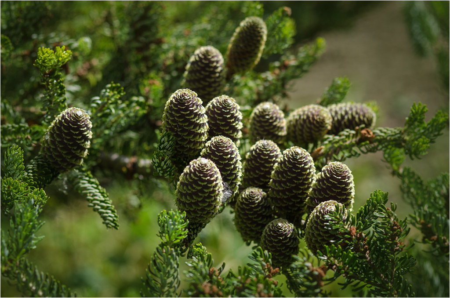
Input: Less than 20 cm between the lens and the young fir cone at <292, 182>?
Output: no
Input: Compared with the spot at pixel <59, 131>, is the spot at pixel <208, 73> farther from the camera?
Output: yes
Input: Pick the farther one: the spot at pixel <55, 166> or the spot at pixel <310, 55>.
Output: the spot at pixel <310, 55>
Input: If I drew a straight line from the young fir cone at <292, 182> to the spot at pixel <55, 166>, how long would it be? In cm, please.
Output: 18.1 cm
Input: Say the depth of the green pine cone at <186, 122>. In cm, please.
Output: 33.0 cm
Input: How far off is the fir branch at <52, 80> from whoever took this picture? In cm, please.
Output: 37.0 cm
